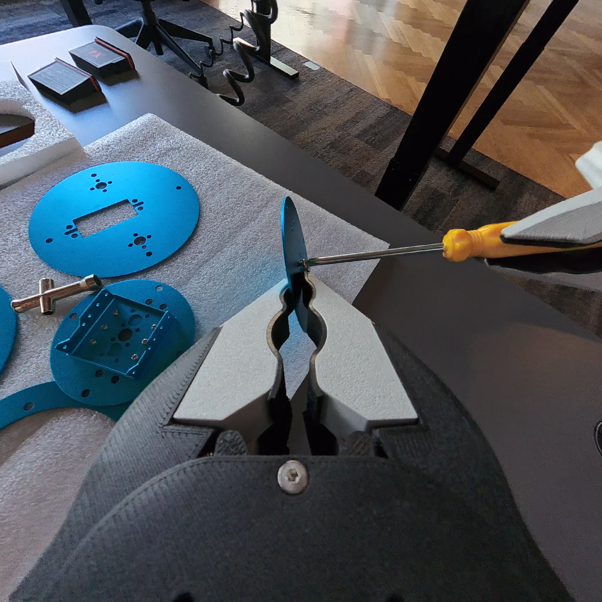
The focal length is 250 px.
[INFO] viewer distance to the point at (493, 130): 1.66 metres
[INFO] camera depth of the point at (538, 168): 1.53 metres
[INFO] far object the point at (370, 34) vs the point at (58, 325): The point at (370, 34)
